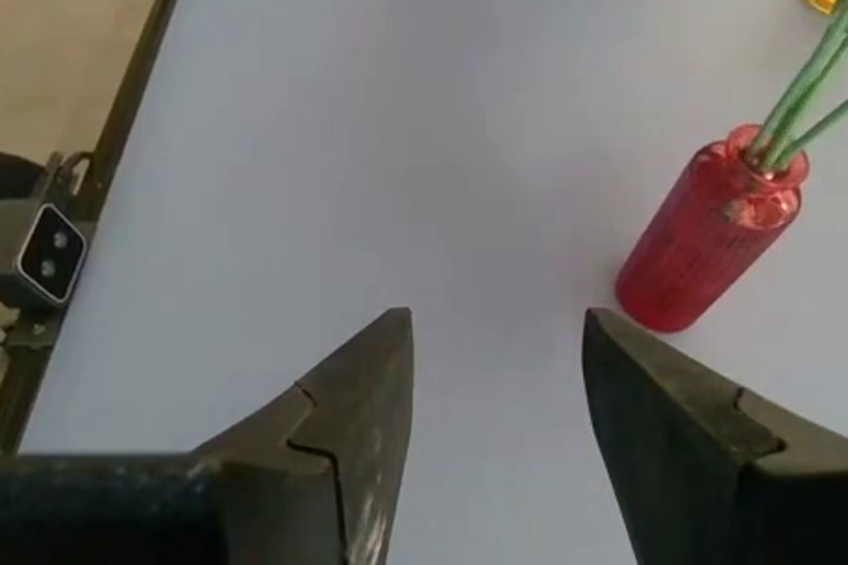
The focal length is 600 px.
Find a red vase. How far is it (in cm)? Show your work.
Location: (730, 204)
Opposite edges: (667, 197), (753, 262)
Apparent size = √((753 - 667)² + (262 - 197)²) = 108 px
Actual size ≈ 4.8 cm
Depth = focal length × actual size / apparent size = 600 × 4.8 / 108 = 26.7 cm
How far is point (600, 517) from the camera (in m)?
0.294
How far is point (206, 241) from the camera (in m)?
0.363
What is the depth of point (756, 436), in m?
0.063
